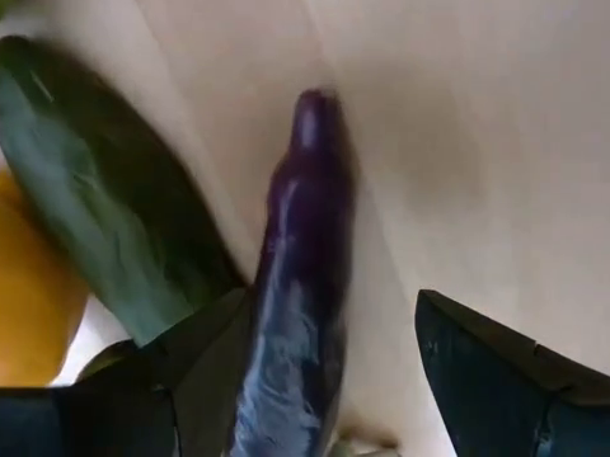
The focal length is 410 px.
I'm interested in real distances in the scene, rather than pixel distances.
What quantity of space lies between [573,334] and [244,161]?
137mm

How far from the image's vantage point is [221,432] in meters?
0.079

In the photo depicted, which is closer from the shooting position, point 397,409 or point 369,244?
point 369,244

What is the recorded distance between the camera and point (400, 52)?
0.124 meters

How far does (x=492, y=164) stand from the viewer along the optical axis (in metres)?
0.133

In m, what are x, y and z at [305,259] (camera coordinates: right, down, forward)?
(0.000, 0.010, 0.127)

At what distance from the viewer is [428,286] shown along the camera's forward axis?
0.154 m

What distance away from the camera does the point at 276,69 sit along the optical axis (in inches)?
5.18

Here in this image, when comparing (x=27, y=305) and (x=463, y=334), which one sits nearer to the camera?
(x=463, y=334)

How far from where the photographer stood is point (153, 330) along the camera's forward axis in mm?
142

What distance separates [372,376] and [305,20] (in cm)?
14.0

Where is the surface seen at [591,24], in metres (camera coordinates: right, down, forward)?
(0.079, -0.056, 0.113)

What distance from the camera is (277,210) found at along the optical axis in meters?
0.127

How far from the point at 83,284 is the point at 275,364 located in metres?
0.078

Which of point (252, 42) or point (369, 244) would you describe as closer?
point (252, 42)

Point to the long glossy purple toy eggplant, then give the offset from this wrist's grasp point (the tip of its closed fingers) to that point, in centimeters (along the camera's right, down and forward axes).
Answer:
(299, 265), offset (-1.1, -0.9, 1.8)

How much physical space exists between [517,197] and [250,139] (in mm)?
91

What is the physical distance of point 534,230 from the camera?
0.456ft
